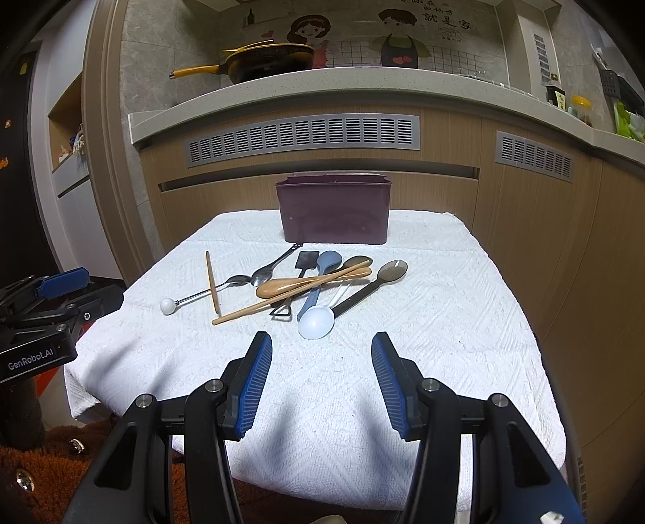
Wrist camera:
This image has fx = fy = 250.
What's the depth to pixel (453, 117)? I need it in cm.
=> 40.5
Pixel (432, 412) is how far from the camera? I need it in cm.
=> 6.2
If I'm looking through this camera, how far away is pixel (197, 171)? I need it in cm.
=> 57.6
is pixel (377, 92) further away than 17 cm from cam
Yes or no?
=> yes
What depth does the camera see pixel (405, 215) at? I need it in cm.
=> 51.8
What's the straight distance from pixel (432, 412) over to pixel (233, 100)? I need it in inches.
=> 24.7
